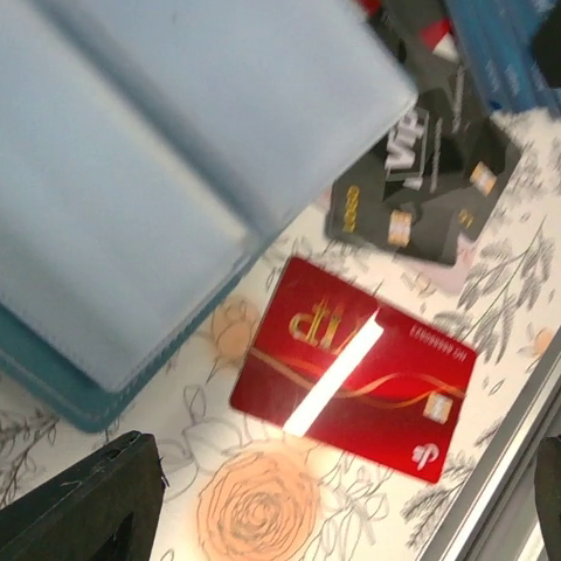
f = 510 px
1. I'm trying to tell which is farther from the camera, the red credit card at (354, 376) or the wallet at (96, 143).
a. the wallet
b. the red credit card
b.
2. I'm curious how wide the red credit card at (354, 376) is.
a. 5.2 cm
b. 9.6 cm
a.
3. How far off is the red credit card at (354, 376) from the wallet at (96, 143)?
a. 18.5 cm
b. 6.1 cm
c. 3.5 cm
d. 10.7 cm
d.
